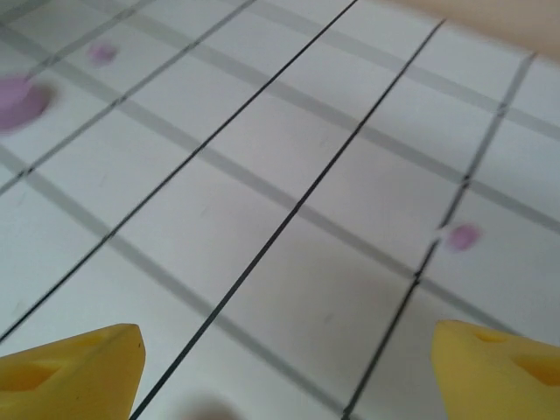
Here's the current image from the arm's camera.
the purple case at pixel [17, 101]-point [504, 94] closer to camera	the purple case at pixel [17, 101]
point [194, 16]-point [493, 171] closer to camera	point [493, 171]
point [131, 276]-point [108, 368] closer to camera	point [108, 368]
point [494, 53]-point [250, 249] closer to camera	point [250, 249]
